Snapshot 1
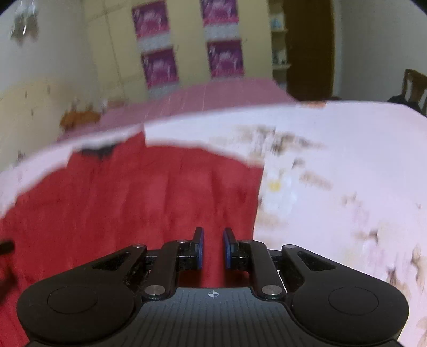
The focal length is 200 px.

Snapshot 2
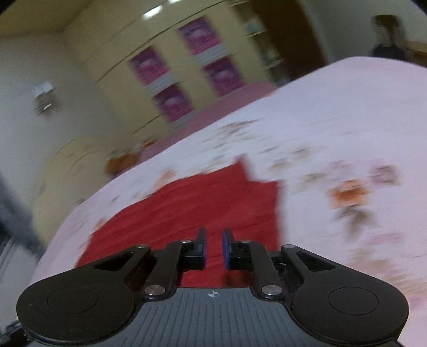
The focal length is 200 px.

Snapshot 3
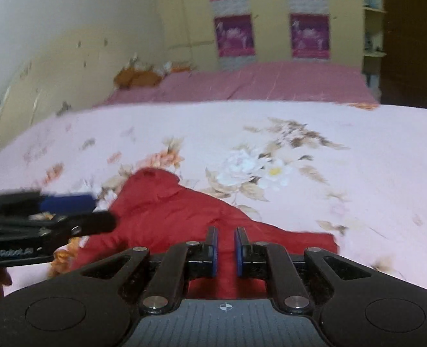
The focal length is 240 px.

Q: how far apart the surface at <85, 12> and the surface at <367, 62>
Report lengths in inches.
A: about 108.1 inches
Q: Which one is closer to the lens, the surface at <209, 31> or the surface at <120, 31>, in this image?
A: the surface at <120, 31>
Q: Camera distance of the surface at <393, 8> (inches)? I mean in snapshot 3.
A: about 60.3 inches
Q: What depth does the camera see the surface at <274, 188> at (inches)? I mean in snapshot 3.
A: about 12.9 inches
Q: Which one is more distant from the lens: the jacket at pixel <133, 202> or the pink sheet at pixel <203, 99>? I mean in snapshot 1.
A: the pink sheet
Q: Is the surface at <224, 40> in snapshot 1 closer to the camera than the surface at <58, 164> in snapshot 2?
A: nope
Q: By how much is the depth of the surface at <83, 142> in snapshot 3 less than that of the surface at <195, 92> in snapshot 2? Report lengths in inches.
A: 67.7 inches
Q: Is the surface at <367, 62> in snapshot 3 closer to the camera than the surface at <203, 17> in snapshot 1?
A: nope
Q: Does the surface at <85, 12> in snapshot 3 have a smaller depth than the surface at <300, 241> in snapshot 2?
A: nope
